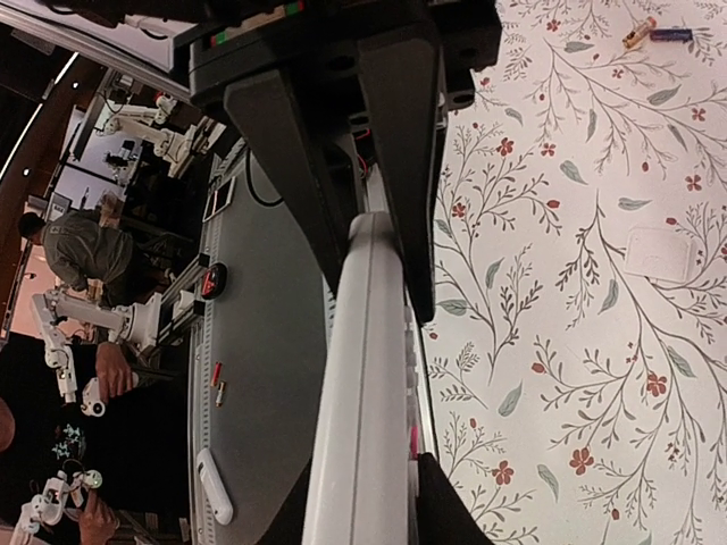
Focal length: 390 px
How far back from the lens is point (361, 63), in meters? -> 0.086 m
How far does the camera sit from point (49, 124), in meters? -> 3.100 m
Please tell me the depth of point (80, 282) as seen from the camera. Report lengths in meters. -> 2.189 m
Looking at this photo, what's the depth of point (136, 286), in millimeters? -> 2561 mm
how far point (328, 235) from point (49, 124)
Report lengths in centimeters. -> 487.8 cm
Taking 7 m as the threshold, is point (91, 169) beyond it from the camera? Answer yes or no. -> No
